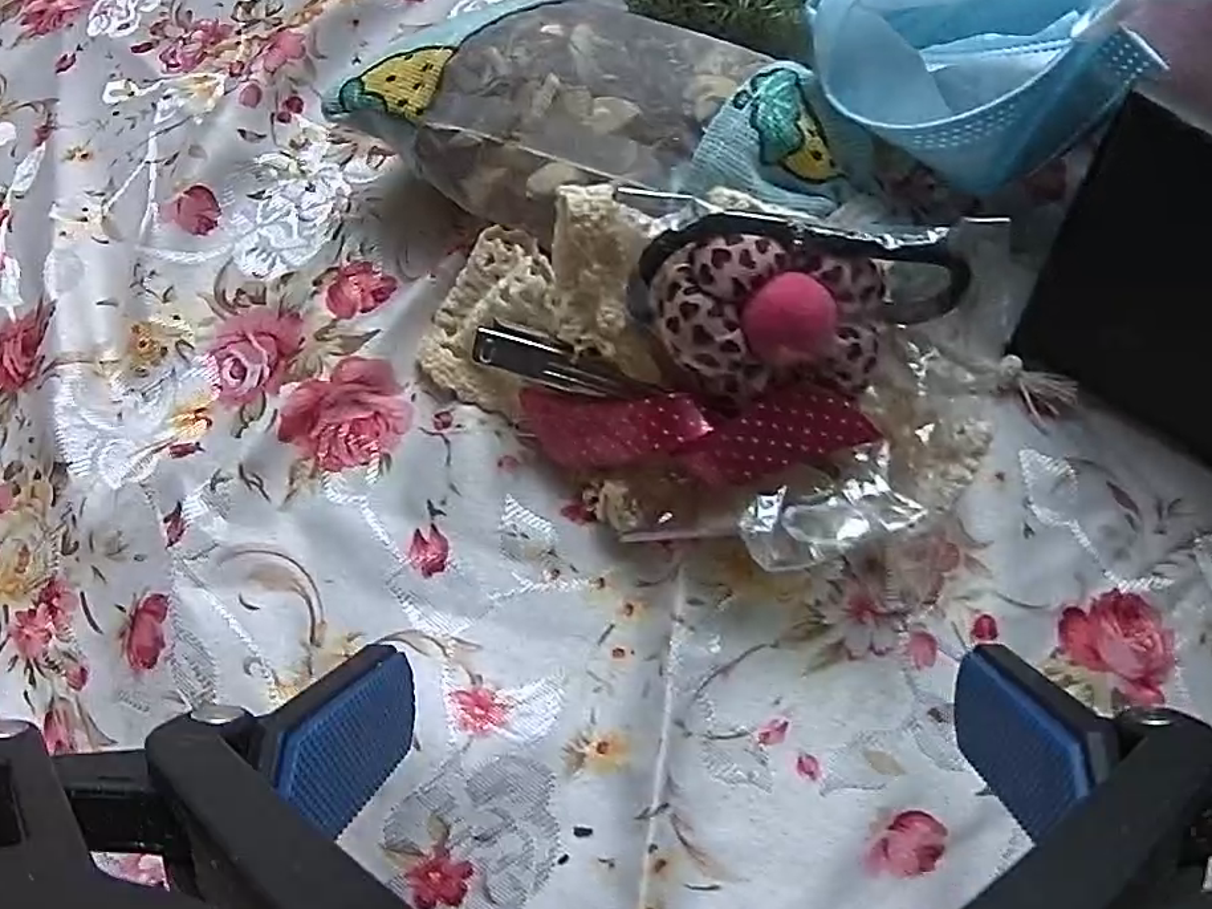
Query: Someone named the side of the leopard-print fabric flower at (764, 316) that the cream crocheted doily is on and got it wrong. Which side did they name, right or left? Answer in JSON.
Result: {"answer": "right"}
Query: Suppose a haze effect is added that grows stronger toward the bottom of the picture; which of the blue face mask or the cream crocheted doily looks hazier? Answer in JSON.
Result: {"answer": "the cream crocheted doily"}
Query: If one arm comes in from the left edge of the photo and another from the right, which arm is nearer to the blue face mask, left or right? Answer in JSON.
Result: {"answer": "right"}
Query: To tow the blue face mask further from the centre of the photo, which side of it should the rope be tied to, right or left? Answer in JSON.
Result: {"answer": "right"}
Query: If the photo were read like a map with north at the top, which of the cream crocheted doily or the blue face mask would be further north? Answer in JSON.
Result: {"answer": "the blue face mask"}
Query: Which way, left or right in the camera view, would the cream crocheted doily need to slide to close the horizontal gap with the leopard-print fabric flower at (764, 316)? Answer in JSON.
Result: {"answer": "right"}
